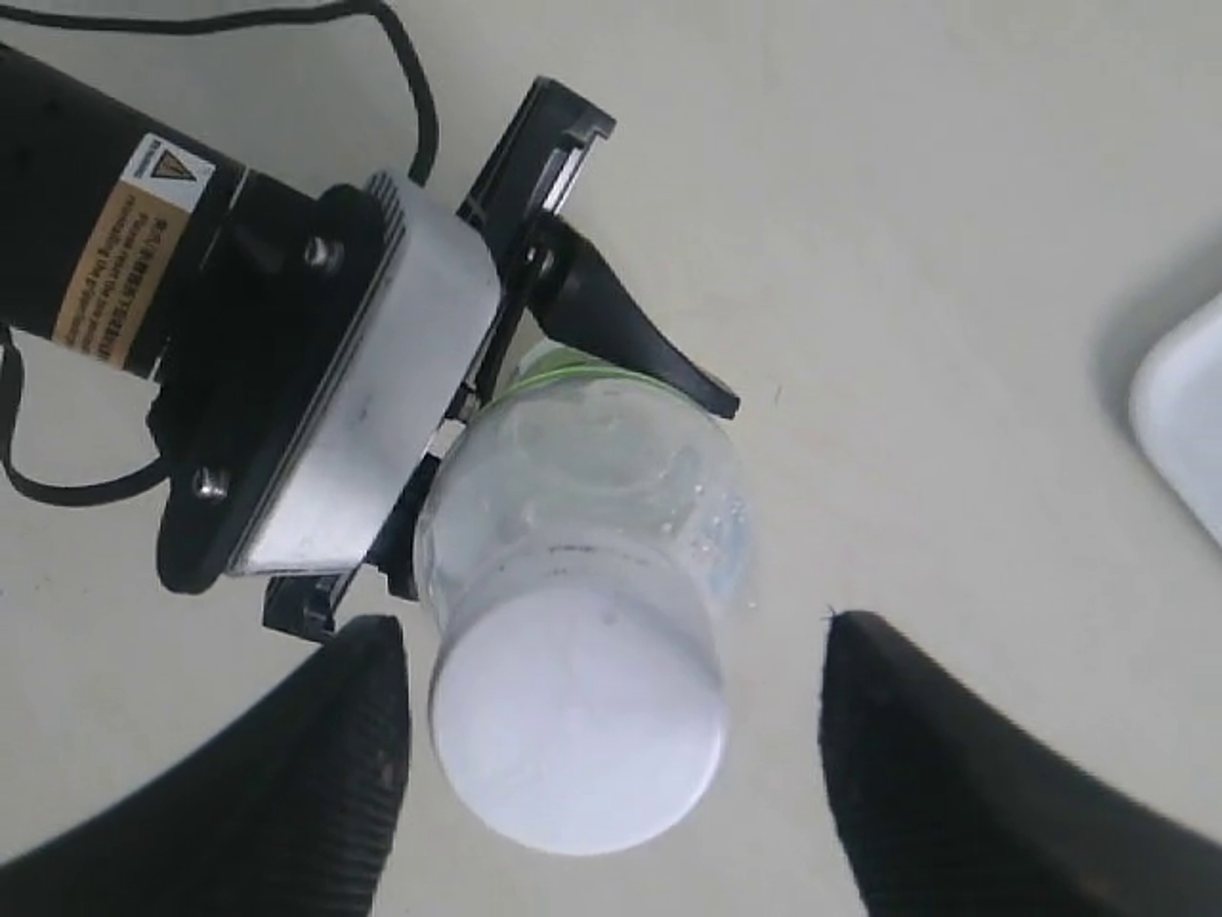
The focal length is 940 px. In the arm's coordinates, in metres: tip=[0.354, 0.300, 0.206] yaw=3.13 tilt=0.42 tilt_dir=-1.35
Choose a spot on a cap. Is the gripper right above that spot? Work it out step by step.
Cap: at (577, 734)
Where the gripper would land: (620, 687)
Gap right in the image ≈ -0.005 m
Gap up in the image ≈ -0.006 m
Image right, in the arm's axes = (cos(yaw), sin(yaw)) = (cos(3.13), sin(3.13)) = (-1.000, 0.012)
Image up, in the arm's axes = (-sin(yaw), cos(yaw)) = (-0.012, -1.000)
Move = gap right · image right + gap up · image up = -0.005 · (-1.000, 0.012) + (-0.006) · (-0.012, -1.000) = (0.005, 0.006) m
Goal = tip + move = (0.354, 0.300) + (0.005, 0.006) = (0.359, 0.306) m
Distance to move = √(0.005² + 0.006²) = 0.008 m
Lined up (within 0.02 m)? 0.008 < 0.02, so yes
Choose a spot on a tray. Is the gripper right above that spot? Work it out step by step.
Tray: at (1186, 413)
Where the gripper would land: (620, 687)
Gap right in the image ≈ 0.187 m
Gap up in the image ≈ 0.052 m
Image right, in the arm's axes = (cos(yaw), sin(yaw)) = (cos(3.13), sin(3.13)) = (-1.000, 0.012)
Image up, in the arm's axes = (-sin(yaw), cos(yaw)) = (-0.012, -1.000)
Move = gap right · image right + gap up · image up = 0.187 · (-1.000, 0.012) + 0.052 · (-0.012, -1.000) = (-0.188, -0.050) m
Goal = tip + move = (0.354, 0.300) + (-0.188, -0.050) = (0.166, 0.250) m
Distance to move = √((-0.188)² + (-0.050)²) = 0.195 m
Lined up (within 0.02 m)? 0.195 ≥ 0.02, so no
